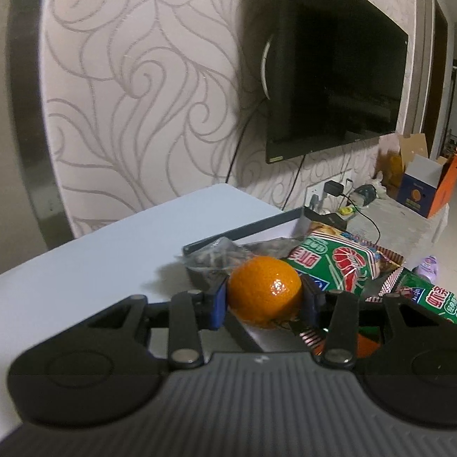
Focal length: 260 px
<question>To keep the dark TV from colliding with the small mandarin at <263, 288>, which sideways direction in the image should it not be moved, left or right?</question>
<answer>left</answer>
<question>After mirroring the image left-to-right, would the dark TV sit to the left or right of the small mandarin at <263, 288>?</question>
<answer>left</answer>
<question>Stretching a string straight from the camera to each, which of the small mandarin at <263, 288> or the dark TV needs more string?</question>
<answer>the dark TV</answer>
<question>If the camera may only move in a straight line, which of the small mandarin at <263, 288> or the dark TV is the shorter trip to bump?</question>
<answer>the small mandarin</answer>
